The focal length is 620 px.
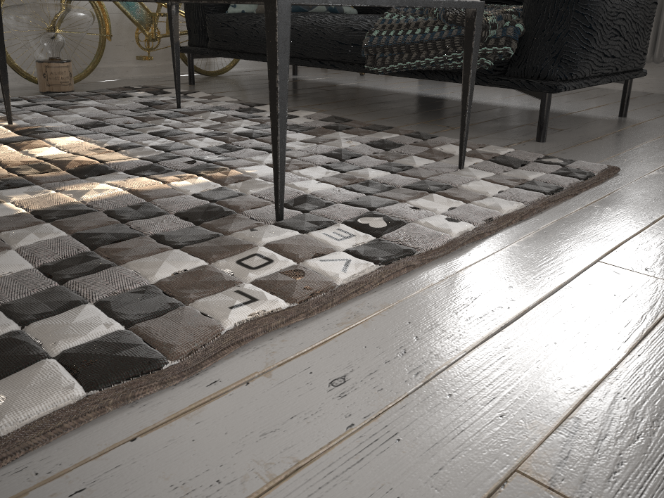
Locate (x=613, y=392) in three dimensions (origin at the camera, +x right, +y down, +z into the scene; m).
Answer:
(0.35, 0.18, 0.78)

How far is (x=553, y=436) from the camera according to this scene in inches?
27.4

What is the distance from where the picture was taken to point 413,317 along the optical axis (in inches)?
37.2

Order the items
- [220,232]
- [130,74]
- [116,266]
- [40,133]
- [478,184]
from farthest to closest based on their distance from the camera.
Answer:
[130,74] → [40,133] → [478,184] → [220,232] → [116,266]

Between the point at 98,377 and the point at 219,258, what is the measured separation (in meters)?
0.37

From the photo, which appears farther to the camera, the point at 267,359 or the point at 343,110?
the point at 343,110

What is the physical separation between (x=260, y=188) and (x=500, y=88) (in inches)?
102

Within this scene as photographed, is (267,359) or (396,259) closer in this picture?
(267,359)

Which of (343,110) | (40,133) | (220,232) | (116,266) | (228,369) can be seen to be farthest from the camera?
(343,110)

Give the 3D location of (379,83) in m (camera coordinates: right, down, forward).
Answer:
(0.30, -1.03, 3.82)

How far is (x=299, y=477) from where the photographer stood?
632 millimetres

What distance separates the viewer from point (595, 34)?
210cm

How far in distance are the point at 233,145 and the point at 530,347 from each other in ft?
4.40

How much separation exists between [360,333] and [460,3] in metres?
1.00

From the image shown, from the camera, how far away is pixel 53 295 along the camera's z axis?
94cm

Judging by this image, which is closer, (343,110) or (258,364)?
(258,364)

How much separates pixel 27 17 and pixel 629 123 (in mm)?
2702

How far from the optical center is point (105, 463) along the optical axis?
0.64 meters

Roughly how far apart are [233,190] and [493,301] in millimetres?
737

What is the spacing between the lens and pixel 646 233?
1.32 meters

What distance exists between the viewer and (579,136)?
231 cm

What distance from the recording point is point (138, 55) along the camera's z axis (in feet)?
12.5

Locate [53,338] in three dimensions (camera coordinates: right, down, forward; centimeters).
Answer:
(-36, 12, 81)
